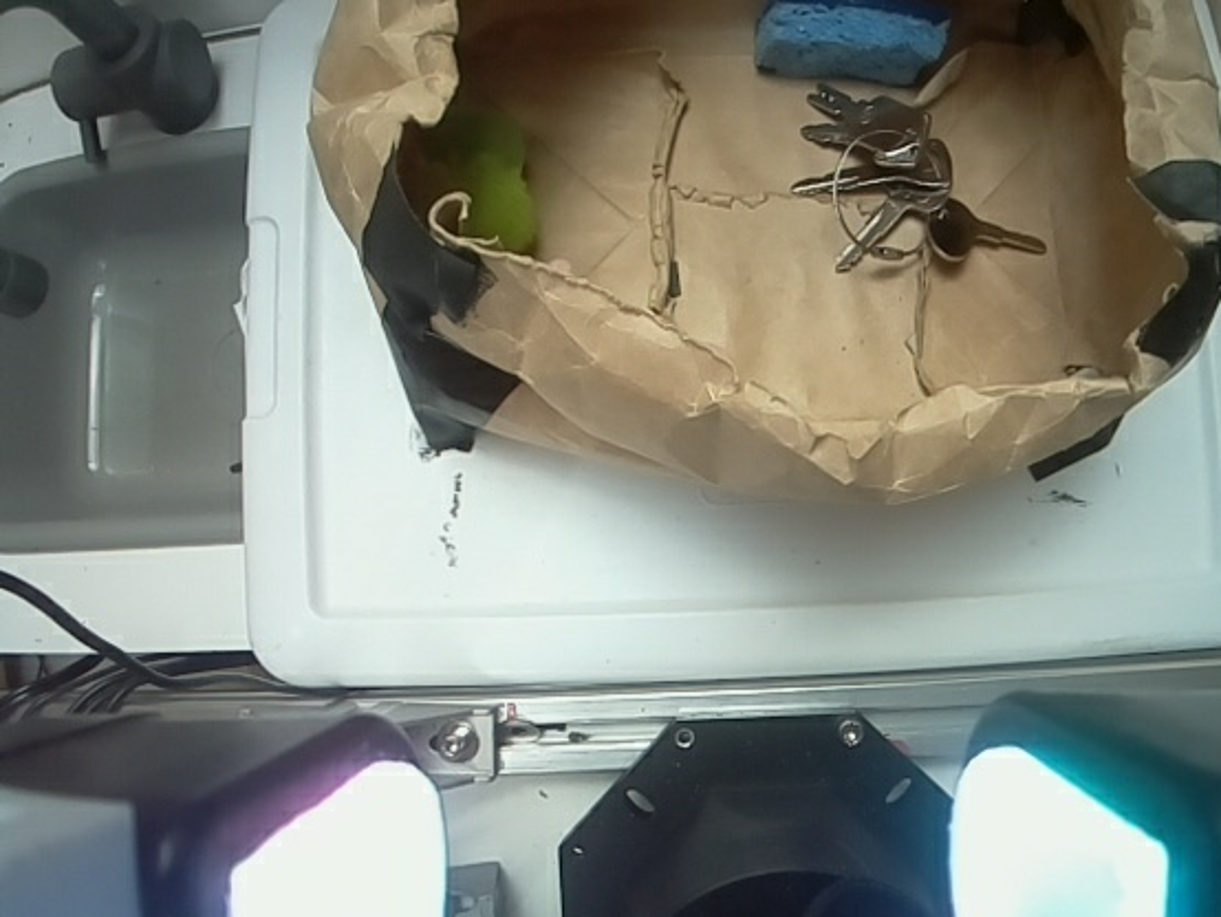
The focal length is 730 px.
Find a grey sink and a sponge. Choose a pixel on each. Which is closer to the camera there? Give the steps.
Grey sink: pixel (109, 340), depth ≈ 30.6 cm
Sponge: pixel (856, 31), depth ≈ 26.7 cm
Compare the depths: 26.7 < 30.6
Closer to the camera: sponge
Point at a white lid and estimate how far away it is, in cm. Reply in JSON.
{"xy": [752, 561], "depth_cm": 27.8}
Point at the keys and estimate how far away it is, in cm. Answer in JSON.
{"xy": [887, 173], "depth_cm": 28.6}
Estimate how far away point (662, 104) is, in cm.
29.1
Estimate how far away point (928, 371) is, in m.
0.284
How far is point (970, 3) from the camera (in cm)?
28.0
